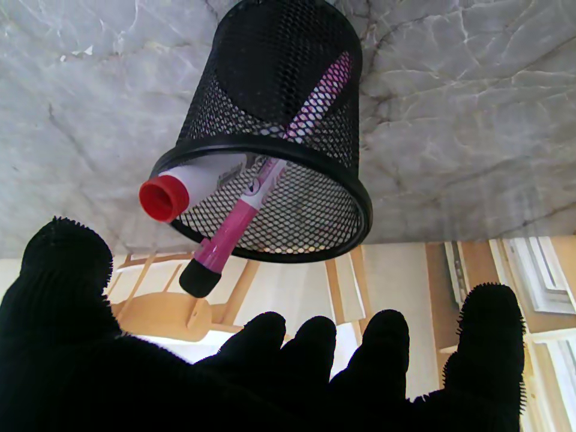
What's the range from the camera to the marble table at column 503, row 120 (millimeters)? Approximately 199 mm.
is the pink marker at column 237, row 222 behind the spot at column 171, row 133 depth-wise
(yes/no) no
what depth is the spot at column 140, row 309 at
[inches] Approximately 15.9 in.
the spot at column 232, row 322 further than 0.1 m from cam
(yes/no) yes
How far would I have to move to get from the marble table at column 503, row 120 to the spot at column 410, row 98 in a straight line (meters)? Best guess: 0.059 m.
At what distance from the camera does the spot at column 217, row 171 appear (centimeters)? I'd say 11.5 cm.
